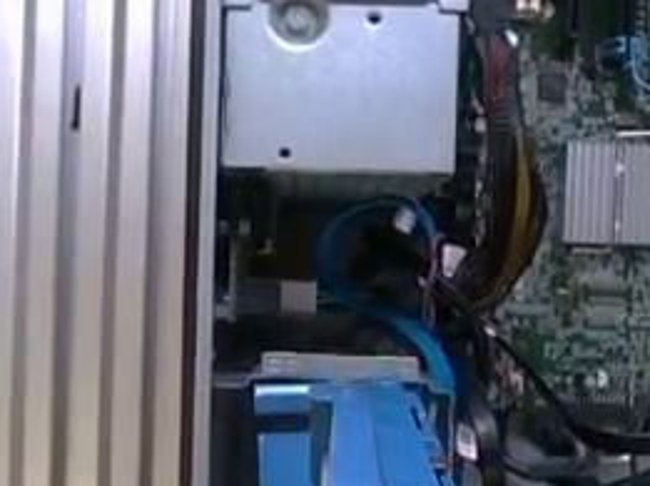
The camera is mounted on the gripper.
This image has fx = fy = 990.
1. Between pixel (143, 280) and pixel (227, 103), what's closest to the camera?
Looks like pixel (227, 103).
2. How far away from the viewer does pixel (48, 337) sit? Report lengths in mm.
It's roughly 428 mm from the lens.
3. Depth of pixel (566, 178) from the viewer? Report lengths in mm.
403 mm.
4. So how far away from us is pixel (516, 452) in this picture? Report lengths in mm.
Approximately 411 mm.
5. In three-dimensional space, how far apart are pixel (566, 178) and pixel (516, 452)? Report lengths in mm.
Estimated: 115 mm.
6. Depth reading at pixel (586, 302)? Report lengths in mm.
That's 410 mm.
7. Estimate the distance from the camera to pixel (38, 220). Report lengths in mm.
Close to 431 mm.
